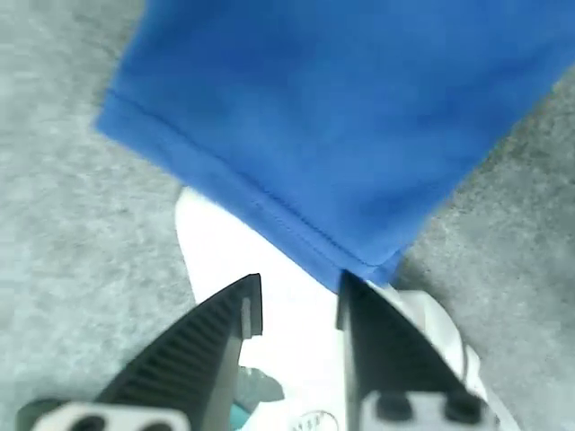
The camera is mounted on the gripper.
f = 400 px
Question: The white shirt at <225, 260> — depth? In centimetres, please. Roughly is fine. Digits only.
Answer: 21

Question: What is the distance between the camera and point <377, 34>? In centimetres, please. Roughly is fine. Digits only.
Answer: 17

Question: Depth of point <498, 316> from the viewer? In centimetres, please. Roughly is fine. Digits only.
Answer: 21

